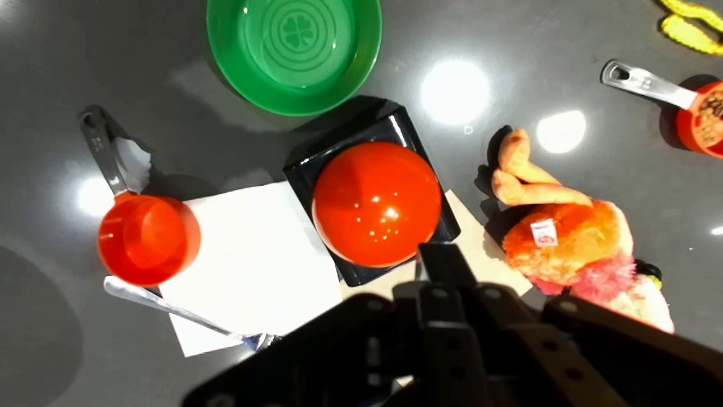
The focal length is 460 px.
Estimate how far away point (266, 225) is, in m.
0.416
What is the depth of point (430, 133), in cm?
39.4
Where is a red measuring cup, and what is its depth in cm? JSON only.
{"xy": [148, 234], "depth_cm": 39.9}
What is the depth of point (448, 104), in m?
0.387
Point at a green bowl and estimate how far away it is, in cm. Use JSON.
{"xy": [295, 46], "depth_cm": 36.2}
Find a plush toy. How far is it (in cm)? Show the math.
Pixel: (569, 244)
Edges: (492, 178), (673, 326)
Size in the image = √((673 − 492)² + (326 − 178)²) = 234 px
Actual size ≈ 20.0 cm
Distance from the camera = focal length × actual size ÷ size in the image = 460 × 20.0 ÷ 234 = 39.3 cm
